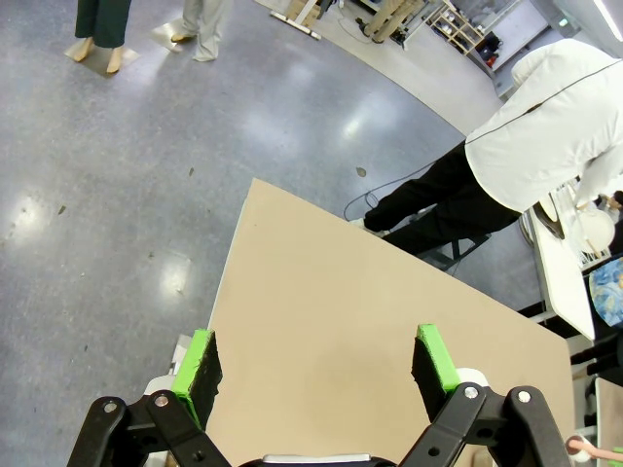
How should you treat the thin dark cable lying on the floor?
Avoid snagging or pulling it.
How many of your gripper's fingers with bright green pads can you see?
You can see two gripper fingers with green pads.
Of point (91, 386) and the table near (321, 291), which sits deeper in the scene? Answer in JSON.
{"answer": "point (91, 386)"}
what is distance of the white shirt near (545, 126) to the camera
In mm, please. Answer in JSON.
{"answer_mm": 822}
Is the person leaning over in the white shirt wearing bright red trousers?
No, that person's trousers are black.
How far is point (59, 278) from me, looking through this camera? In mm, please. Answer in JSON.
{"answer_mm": 994}
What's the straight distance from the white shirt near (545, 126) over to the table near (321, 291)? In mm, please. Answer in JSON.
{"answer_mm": 829}
